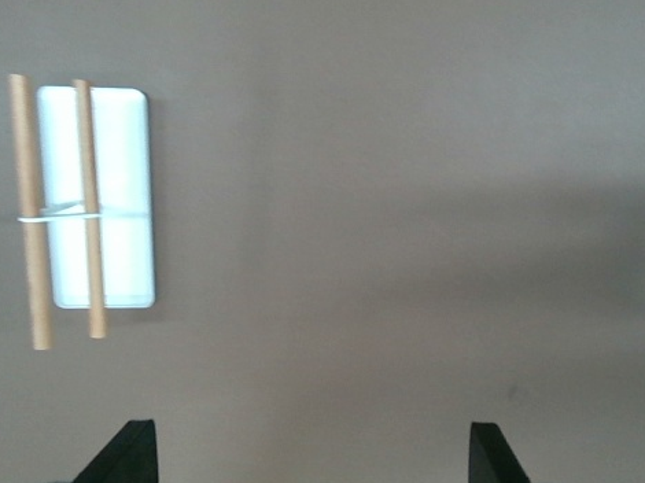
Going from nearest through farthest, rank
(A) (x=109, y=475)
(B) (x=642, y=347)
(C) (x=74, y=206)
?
(A) (x=109, y=475) < (C) (x=74, y=206) < (B) (x=642, y=347)

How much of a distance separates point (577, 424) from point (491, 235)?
296 mm

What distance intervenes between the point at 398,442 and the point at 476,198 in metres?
0.328

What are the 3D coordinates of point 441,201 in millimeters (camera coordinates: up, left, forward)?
(48, -143, 633)

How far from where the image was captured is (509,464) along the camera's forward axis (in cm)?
12.2

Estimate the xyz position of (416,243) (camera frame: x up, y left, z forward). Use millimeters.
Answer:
(-3, -114, 639)

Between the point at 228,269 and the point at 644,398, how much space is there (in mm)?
586

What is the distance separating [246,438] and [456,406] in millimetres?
271

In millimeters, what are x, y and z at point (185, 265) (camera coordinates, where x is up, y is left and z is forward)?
(-28, 157, 619)

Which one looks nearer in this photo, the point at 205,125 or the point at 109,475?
the point at 109,475

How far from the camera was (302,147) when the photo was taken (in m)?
0.610

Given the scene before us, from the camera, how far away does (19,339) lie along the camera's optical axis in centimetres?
61.7

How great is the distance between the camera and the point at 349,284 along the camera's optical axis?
64.0cm

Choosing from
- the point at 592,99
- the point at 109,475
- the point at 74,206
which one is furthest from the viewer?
the point at 592,99

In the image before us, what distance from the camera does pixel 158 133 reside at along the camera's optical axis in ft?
1.949

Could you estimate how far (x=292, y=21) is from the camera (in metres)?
0.587

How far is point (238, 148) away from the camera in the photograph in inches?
23.77

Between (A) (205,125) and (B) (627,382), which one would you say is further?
(B) (627,382)

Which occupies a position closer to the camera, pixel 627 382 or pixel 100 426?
pixel 100 426

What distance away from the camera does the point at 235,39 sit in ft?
1.920

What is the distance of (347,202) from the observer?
2.048 ft

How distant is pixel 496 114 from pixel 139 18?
1.349ft

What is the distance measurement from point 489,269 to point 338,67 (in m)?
0.302
